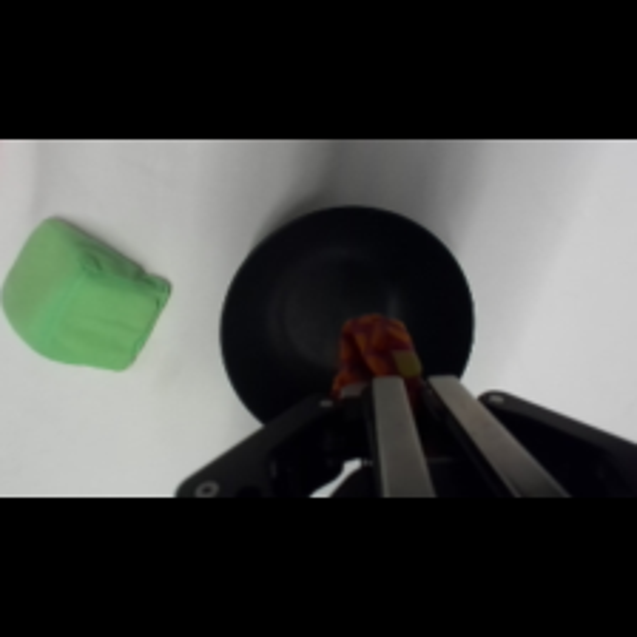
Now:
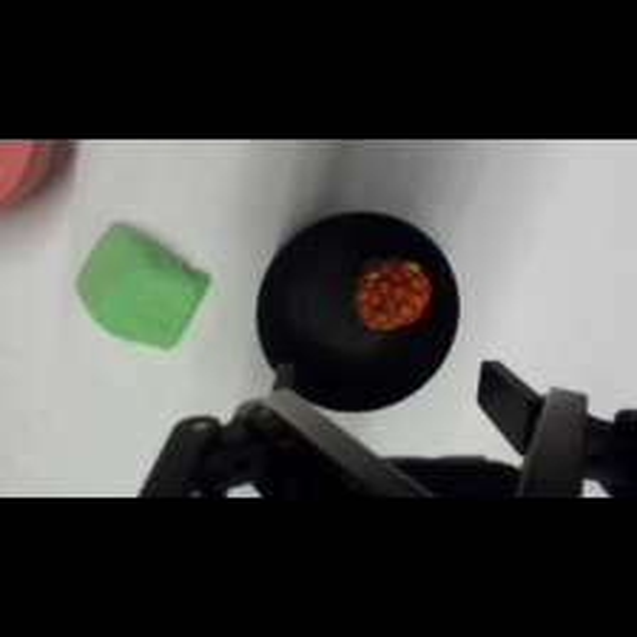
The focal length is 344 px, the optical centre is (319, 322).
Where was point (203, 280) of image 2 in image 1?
[161, 288]
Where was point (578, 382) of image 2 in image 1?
[606, 404]
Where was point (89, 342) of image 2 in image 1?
[25, 363]
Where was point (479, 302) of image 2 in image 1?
[493, 313]
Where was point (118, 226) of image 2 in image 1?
[51, 222]
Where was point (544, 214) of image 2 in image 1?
[573, 208]
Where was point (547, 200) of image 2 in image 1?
[577, 191]
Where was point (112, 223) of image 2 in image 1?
[45, 218]
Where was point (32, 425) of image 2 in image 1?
out of view
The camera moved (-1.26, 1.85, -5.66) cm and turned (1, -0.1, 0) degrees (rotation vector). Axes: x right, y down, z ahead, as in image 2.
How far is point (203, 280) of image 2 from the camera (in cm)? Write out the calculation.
Same point in image 1: (161, 288)
Lens distortion: small
Without the rotation = (161, 288) rotated by (-1, 0.1, 0) degrees = (162, 294)
Disparity in x = 162 - 203 = -41 px
Pixels from centre = 162 - 319 = -157 px
Depth = (focal length × move right - pixels from centre × move ahead) / disparity = (344 × (-1.26) - (-157) × (-5.66)) / (-41) = (-433.44 - 888.62) / (-41) = -1322.06 / (-41) = 32.2 cm
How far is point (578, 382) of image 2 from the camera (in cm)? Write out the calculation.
Same point in image 1: (606, 404)
Lens distortion: small
Without the rotation = (606, 404) rotated by (-1, 0.1, 0) degrees = (608, 410)
Disparity in x = 608 - 578 = 30 px
Pixels from centre = 608 - 319 = 289 px
Depth = (focal length × move right - pixels from centre × move ahead) / disparity = (344 × (-1.26) - 289 × (-5.66)) / 30 = (-433.44 - (-1635.74)) / 30 = 1202.3 / 30 = 40.1 cm
